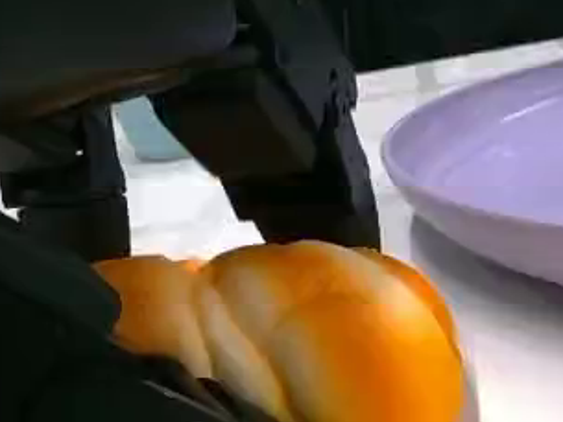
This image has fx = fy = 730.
Is the bread at (340, 345) nearer to the camera than the spot at (67, 360), or the other way round? -> The spot at (67, 360)
So is the spot at (6, 365) further from the camera than 5.5 cm, would you say? Write 1 for yes and 0 for no. -> 1
Can you tell how far the spot at (24, 338) is from the camera? -> 8.6 cm
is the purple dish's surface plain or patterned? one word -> Plain
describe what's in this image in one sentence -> A black robot gripper is at a golden-brown piece of bread on a white surface, with a light purple dish to the right and a teal object partly visible behind the gripper.
am i right that the spot at (541, 391) is further from camera than the spot at (26, 391)
Write 1 for yes and 0 for no. -> 1
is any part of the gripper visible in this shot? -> Yes, its dark fingers are visible on the left and top of the frame.
